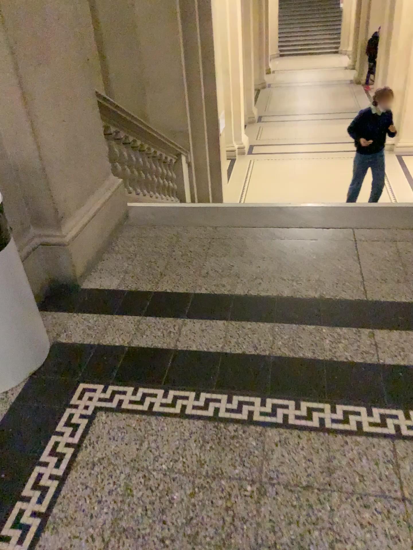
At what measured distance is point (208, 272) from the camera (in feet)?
7.73

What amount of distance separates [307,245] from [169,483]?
1.54 metres

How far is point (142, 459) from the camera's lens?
4.80 ft

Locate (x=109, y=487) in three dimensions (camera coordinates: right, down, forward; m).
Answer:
(-0.29, 0.67, 1.39)

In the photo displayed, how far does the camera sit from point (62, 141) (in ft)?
7.20

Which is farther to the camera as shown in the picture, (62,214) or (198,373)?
(62,214)

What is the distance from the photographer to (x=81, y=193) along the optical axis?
2.43 meters

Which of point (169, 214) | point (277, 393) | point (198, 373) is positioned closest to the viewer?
point (277, 393)

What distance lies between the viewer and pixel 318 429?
1.51 meters

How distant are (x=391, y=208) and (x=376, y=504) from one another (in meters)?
1.94

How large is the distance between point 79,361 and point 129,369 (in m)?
0.22

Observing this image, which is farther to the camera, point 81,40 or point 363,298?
point 81,40

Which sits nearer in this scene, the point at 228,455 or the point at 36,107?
the point at 228,455

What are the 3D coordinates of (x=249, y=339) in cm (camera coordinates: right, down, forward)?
(18, 29, 190)

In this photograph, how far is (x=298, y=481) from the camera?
1.36 metres

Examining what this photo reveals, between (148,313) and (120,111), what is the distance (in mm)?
2318

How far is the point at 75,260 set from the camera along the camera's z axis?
237 centimetres

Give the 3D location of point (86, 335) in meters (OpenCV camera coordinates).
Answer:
(-0.53, 0.29, 2.01)

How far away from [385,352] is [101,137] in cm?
192

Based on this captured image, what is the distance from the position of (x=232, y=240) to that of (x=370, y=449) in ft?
4.76

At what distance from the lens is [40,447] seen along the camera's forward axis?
1530 millimetres

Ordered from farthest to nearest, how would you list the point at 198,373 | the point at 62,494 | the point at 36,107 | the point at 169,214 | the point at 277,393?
the point at 169,214, the point at 36,107, the point at 198,373, the point at 277,393, the point at 62,494

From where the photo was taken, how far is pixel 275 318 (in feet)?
6.59
